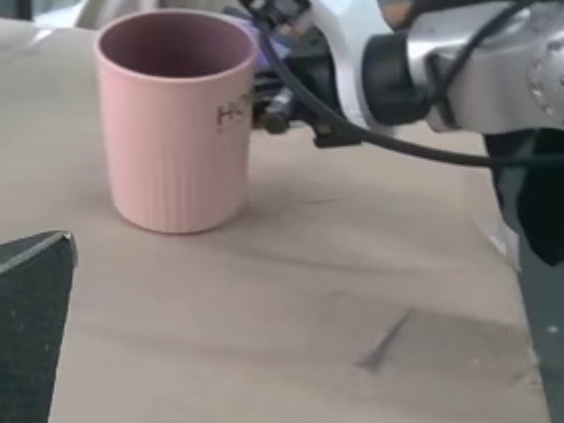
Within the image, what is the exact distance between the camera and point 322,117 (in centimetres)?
41.2

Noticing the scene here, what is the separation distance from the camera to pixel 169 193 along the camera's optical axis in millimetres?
398

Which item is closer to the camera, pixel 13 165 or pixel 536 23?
pixel 536 23

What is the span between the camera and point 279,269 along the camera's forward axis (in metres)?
0.397

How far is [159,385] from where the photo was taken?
0.313m

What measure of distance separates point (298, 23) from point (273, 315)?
0.505 ft

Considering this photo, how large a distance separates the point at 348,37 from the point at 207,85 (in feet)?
0.247

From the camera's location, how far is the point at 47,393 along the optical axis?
92 mm

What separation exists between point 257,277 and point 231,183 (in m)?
0.058

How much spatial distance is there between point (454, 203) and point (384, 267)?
10.1 cm

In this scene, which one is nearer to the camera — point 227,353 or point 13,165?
point 227,353

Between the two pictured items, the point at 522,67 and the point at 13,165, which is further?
the point at 13,165

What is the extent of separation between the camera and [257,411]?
0.306 metres

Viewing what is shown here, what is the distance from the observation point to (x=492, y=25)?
364 millimetres

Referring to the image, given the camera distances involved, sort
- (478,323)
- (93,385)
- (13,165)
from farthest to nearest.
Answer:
1. (13,165)
2. (478,323)
3. (93,385)

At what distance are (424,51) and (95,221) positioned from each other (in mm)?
191

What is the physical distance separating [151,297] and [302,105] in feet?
0.429

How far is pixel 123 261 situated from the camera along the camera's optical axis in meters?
0.388

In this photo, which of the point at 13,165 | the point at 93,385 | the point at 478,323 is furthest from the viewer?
the point at 13,165

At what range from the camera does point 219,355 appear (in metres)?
0.334

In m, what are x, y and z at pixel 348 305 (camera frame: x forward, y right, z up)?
(0.375, 0.031, -0.045)

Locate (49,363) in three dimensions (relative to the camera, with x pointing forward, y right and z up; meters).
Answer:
(0.093, -0.027, -0.018)

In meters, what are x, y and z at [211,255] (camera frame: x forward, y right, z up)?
(0.401, -0.036, -0.022)
